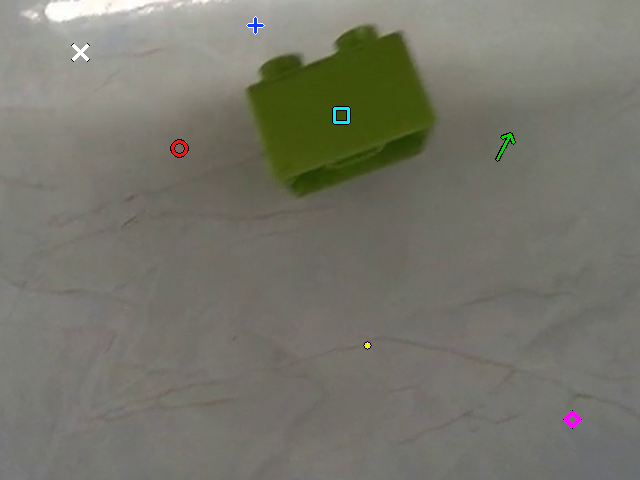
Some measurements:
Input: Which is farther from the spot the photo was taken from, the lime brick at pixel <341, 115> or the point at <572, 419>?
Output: The point at <572, 419>.
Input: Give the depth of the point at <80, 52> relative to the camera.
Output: Roughly 15.2 cm.
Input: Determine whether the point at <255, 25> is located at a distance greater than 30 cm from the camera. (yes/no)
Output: No.
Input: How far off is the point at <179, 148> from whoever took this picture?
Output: Roughly 14.9 cm.
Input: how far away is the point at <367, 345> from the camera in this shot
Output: Roughly 14.5 cm.
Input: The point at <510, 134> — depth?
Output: Roughly 14.5 cm.
